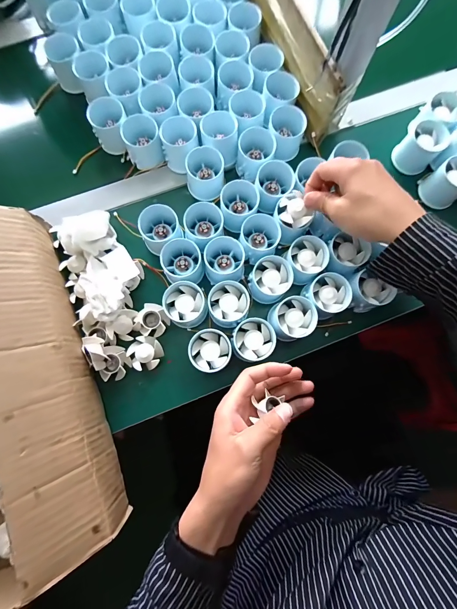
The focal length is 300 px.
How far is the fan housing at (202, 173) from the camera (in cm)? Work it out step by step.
Edges: (204, 146), (204, 201)
Physical span ~ 7.8 cm
Span in the image = 201 - 146 = 55 px
Distance from the camera = focal length * physical span / span in the image = 300 * 7.8 / 55 = 42.5 cm
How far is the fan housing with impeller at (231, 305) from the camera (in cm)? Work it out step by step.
Edges: (228, 280), (228, 329)
Physical span ~ 6.4 cm
Span in the image = 329 - 280 = 49 px
Distance from the camera = focal length * physical span / span in the image = 300 * 6.4 / 49 = 39.2 cm
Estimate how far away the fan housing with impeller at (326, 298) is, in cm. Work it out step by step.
Edges: (315, 306), (348, 282)
Physical span ~ 5.5 cm
Span in the image = sqrt((348 - 315)**2 + (306 - 282)**2) = 41 px
Distance from the camera = focal length * physical span / span in the image = 300 * 5.5 / 41 = 40.2 cm
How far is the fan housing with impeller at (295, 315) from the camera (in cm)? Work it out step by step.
Edges: (274, 330), (315, 307)
Physical span ~ 6.1 cm
Span in the image = sqrt((315 - 274)**2 + (330 - 307)**2) = 47 px
Distance from the camera = focal length * physical span / span in the image = 300 * 6.1 / 47 = 38.9 cm
